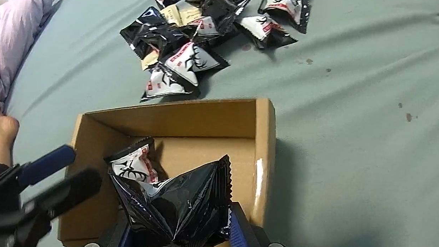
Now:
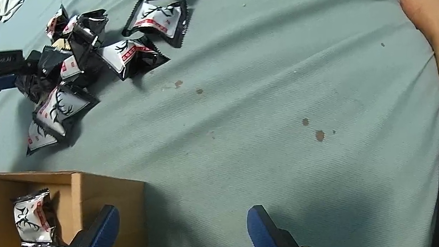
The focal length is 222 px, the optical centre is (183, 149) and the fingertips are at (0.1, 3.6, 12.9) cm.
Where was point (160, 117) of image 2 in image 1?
[293, 84]
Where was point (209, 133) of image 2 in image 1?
[334, 103]
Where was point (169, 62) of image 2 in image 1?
[298, 43]
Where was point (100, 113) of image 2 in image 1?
[231, 75]
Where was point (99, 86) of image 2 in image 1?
[226, 53]
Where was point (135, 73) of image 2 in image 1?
[267, 46]
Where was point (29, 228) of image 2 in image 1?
[134, 178]
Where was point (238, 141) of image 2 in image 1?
[357, 111]
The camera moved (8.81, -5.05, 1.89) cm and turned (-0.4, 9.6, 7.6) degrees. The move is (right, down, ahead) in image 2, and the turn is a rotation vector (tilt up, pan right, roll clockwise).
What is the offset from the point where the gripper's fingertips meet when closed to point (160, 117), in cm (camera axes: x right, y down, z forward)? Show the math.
Match in image 1: (293, 84)
Lens distortion: too large to triangulate
Estimated depth ≈ 19.1 cm
Right of the camera = (x - centre x) * depth / focal length = (160 - 183) * 19.1 / 222 = -2.0 cm
Down from the camera = (y - centre y) * depth / focal length = (117 - 149) * 19.1 / 222 = -2.8 cm
Offset = (right, down, depth) - fingertips = (-2.0, -2.8, 19.1) - (0.1, 3.6, 12.9) = (-2.1, -6.4, 6.2) cm
Between the fingers? no
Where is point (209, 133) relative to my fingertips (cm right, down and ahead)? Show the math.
Match in image 1: (334, 103)
Lens distortion: too large to triangulate
Estimated depth ≈ 17.5 cm
Right of the camera = (x - centre x) * depth / focal length = (209 - 183) * 17.5 / 222 = 2.0 cm
Down from the camera = (y - centre y) * depth / focal length = (133 - 149) * 17.5 / 222 = -1.3 cm
Offset = (right, down, depth) - fingertips = (2.0, -1.3, 17.5) - (0.1, 3.6, 12.9) = (1.9, -4.9, 4.6) cm
Between the fingers? no
